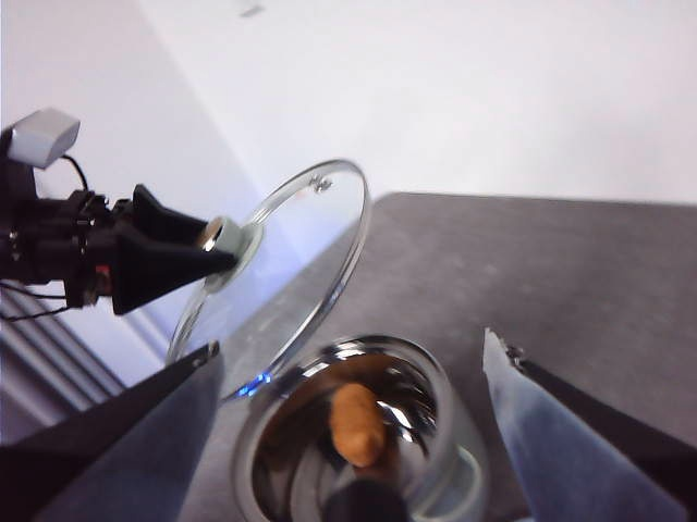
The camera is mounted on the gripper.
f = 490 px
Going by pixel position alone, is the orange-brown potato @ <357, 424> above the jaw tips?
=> no
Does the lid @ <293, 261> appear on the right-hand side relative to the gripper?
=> no
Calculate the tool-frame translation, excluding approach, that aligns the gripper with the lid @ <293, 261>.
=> left by 5.0 cm, down by 7.1 cm
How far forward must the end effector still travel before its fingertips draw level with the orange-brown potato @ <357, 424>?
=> approx. 30.1 cm
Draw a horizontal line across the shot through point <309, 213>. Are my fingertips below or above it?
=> below
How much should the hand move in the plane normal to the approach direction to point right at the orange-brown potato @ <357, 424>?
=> right by 0.1 cm, down by 27.5 cm
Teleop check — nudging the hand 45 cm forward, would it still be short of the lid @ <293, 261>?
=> no
